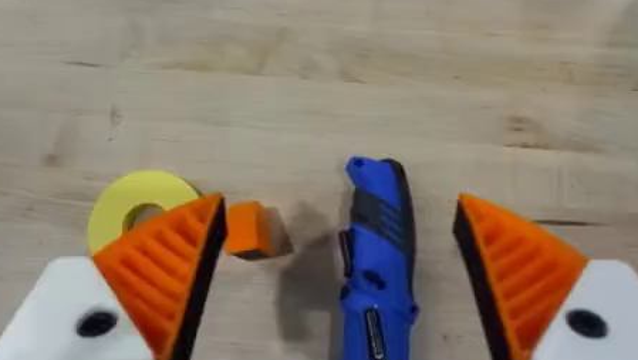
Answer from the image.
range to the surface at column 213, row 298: 40 cm
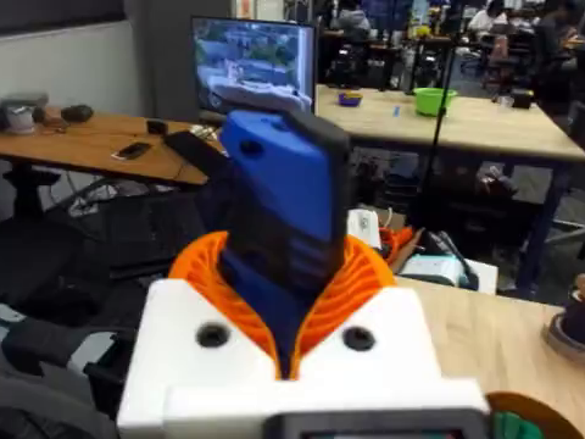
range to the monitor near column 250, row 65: 154 cm
